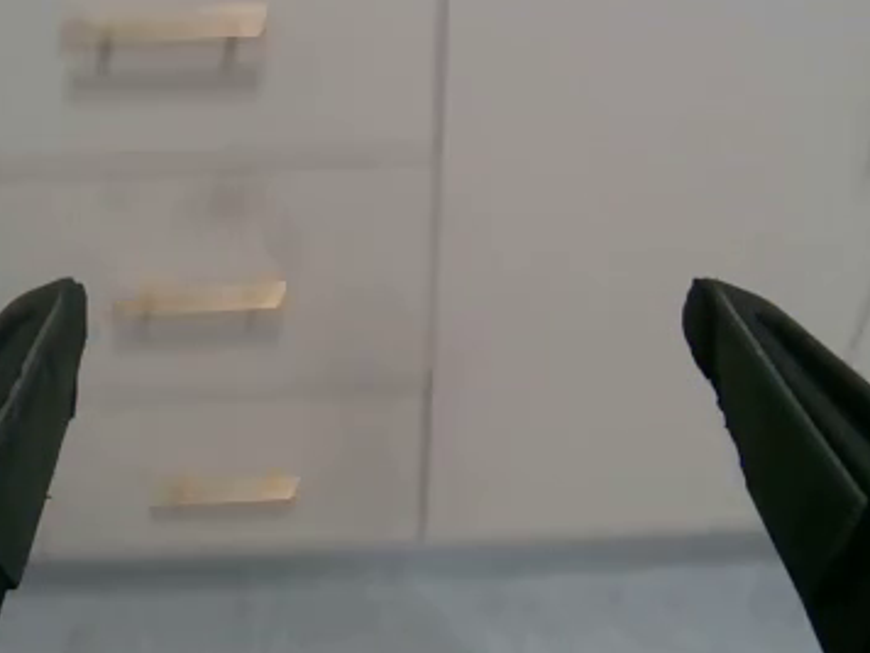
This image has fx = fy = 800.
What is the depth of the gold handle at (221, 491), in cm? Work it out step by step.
Real span ≈ 15.0 cm
Opposite edges: (157, 493), (296, 490)
Apparent span = √((296 - 157)² + (493 - 490)²) = 139 px
Distance from the camera = focal length × real span / apparent span = 800 × 15.0 / 139 = 86.3 cm
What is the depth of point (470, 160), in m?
0.654
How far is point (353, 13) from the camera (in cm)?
58.8
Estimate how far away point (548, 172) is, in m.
0.663
